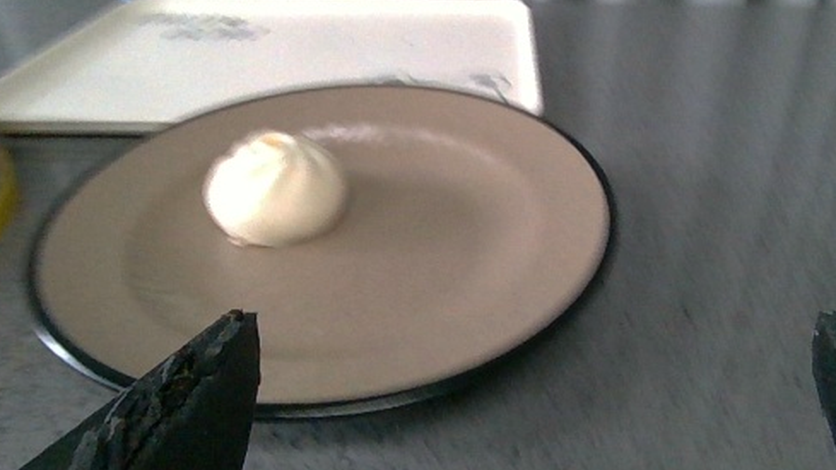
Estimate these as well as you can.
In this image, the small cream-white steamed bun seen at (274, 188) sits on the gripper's left.
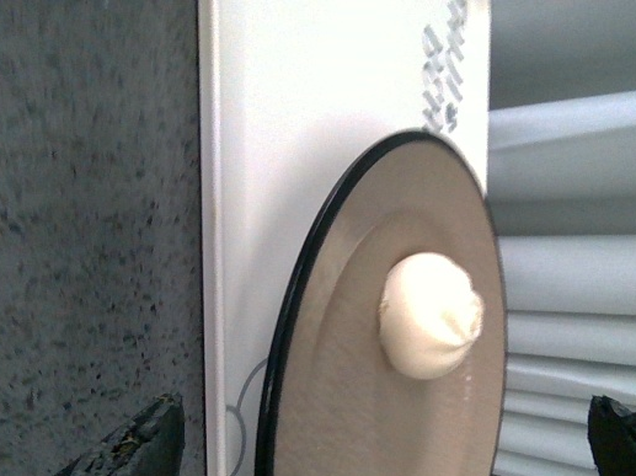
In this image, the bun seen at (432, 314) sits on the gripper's right.
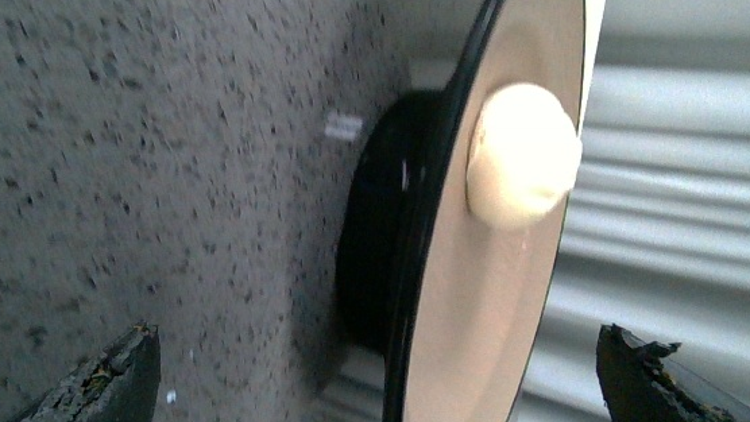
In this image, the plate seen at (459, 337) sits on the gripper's right.
